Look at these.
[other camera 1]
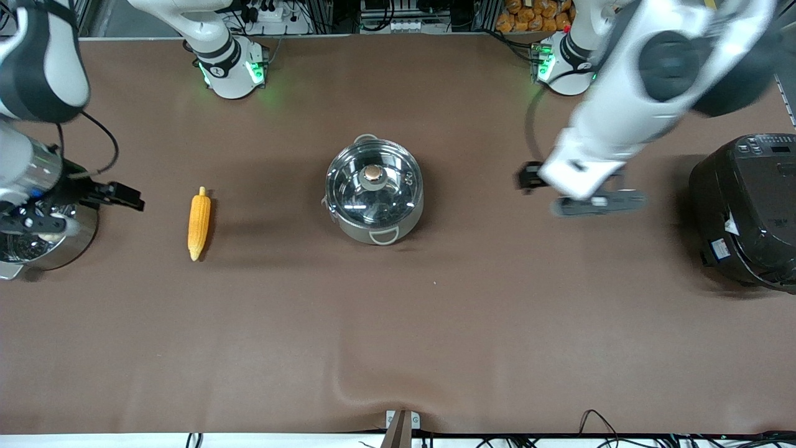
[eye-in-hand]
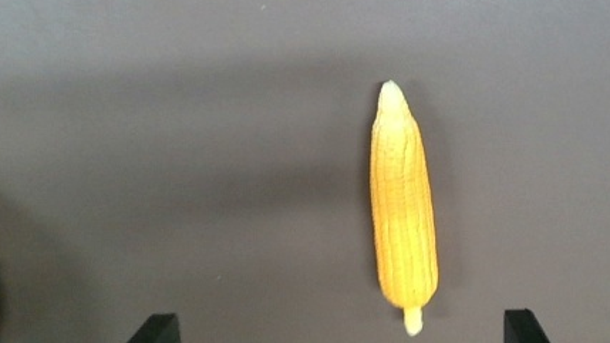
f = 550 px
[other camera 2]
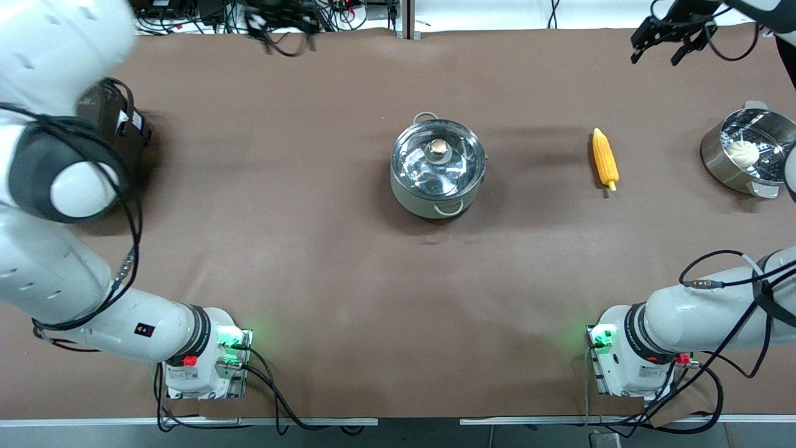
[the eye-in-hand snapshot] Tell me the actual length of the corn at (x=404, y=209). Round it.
0.22 m.
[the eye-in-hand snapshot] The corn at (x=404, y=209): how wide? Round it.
0.05 m.
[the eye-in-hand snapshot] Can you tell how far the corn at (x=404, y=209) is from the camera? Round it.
0.43 m.
